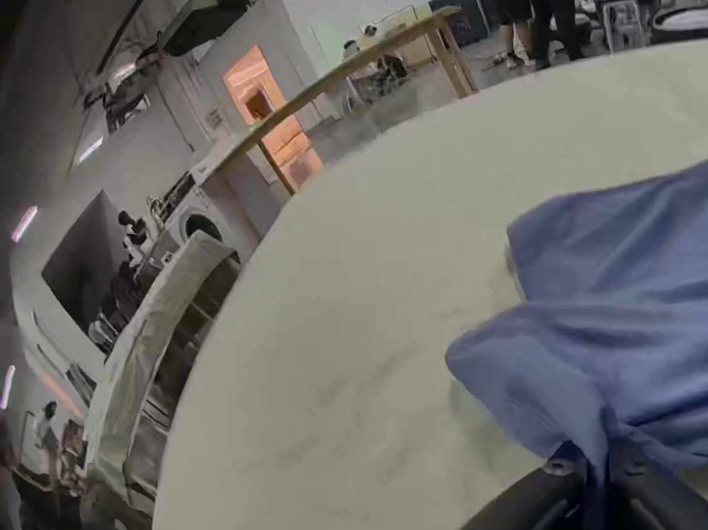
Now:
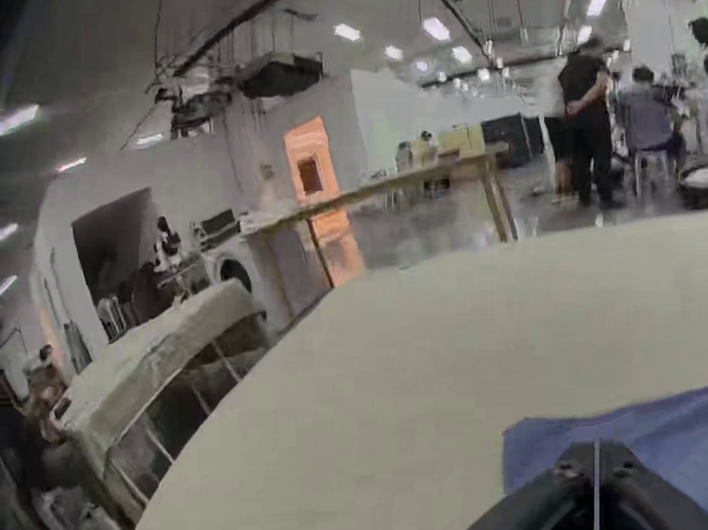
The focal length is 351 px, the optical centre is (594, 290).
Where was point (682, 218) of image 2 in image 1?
[665, 46]
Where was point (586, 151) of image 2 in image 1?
[546, 9]
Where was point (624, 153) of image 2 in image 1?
[590, 8]
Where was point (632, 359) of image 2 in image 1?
[631, 175]
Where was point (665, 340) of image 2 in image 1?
[668, 151]
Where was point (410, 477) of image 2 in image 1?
[372, 365]
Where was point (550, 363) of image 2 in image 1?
[528, 194]
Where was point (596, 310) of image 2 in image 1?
[578, 132]
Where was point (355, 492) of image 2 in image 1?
[317, 401]
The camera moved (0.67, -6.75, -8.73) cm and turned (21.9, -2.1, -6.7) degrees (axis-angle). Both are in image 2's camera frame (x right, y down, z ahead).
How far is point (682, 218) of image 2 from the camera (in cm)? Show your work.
Match in image 1: (665, 46)
Lens distortion: too large to triangulate
Estimated depth ≈ 103.4 cm
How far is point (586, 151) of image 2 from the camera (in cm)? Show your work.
Match in image 1: (546, 9)
Lens distortion: too large to triangulate
Estimated depth ≈ 289.0 cm
